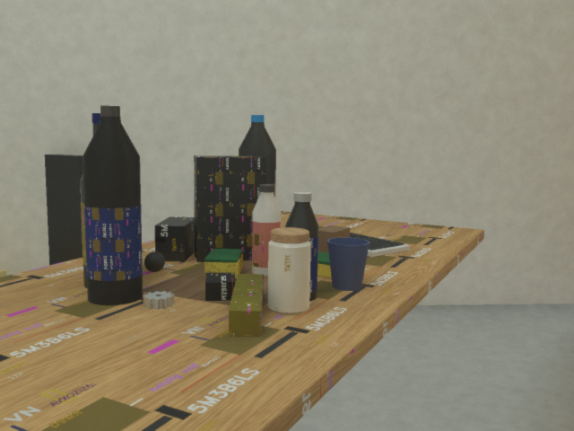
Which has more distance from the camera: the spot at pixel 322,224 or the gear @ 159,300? spot at pixel 322,224
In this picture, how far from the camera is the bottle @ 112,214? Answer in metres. 0.871
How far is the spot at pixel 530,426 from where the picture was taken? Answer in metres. 2.176
